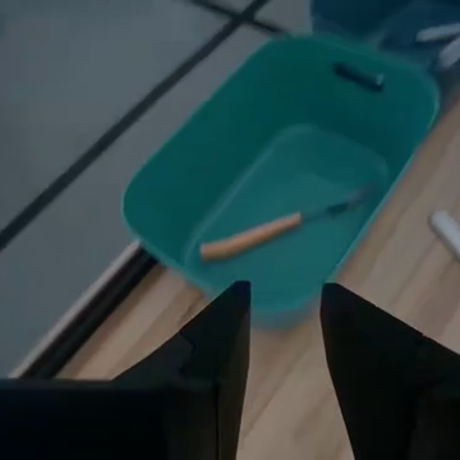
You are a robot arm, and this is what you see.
fingertip distance (the teal bin at (306,133)):
16.5 inches
